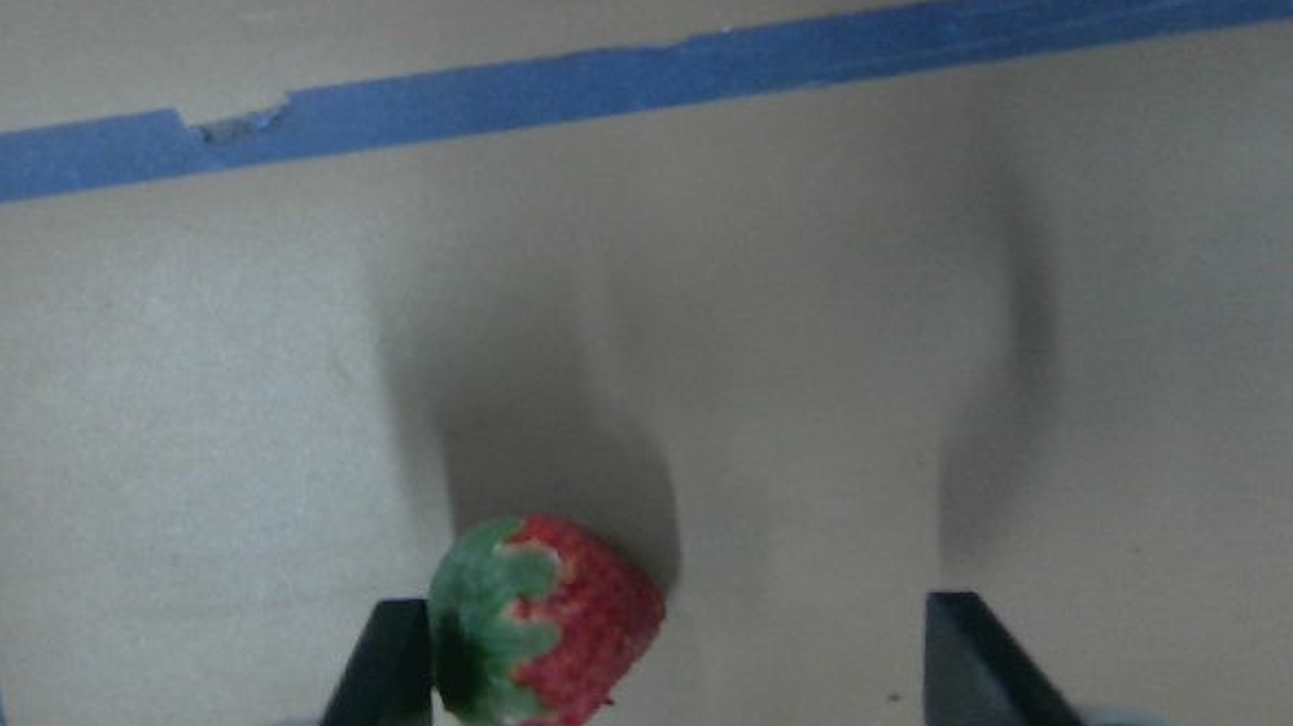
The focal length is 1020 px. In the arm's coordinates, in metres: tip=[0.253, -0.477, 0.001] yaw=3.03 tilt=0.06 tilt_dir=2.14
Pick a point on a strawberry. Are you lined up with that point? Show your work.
Strawberry: at (541, 617)
Where the gripper would land: (668, 613)
Gap right in the picture ≈ -0.020 m
Gap up in the picture ≈ 0.014 m
Picture right, in the arm's axes = (cos(yaw), sin(yaw)) = (cos(3.03), sin(3.03)) = (-0.994, 0.111)
Picture up, in the arm's axes = (-sin(yaw), cos(yaw)) = (-0.111, -0.994)
Move = gap right × picture right + gap up × picture up = -0.020 × (-0.994, 0.111) + 0.014 × (-0.111, -0.994) = (0.018, -0.016) m
New position = tip + move = (0.253, -0.477) + (0.018, -0.016) = (0.271, -0.493) m
Length of the move = √(0.018² + (-0.016)²) = 0.024 m
Lined up (within 0.02 m)? 0.024 ≥ 0.02, so no
